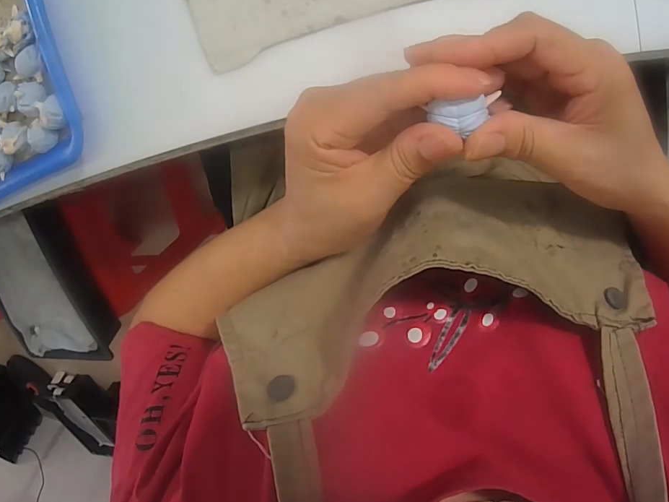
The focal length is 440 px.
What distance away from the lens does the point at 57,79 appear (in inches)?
10.36

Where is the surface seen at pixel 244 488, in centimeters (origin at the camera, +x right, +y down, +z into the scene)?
(-4.2, 10.9, 18.0)

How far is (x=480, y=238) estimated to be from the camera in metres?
0.191

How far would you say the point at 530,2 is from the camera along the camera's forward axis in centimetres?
21.4

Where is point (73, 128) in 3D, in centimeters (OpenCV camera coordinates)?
(-19.4, -8.4, 27.6)

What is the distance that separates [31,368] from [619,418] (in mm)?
2756

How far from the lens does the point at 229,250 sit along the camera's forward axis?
0.891 ft

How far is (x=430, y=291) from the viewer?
222 mm

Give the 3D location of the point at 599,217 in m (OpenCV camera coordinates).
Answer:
(0.169, -0.018, 0.247)

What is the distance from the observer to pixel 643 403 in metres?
0.154

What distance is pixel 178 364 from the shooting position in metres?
0.272

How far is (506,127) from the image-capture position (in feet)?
0.546

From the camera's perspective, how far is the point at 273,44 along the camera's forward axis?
25.0 cm
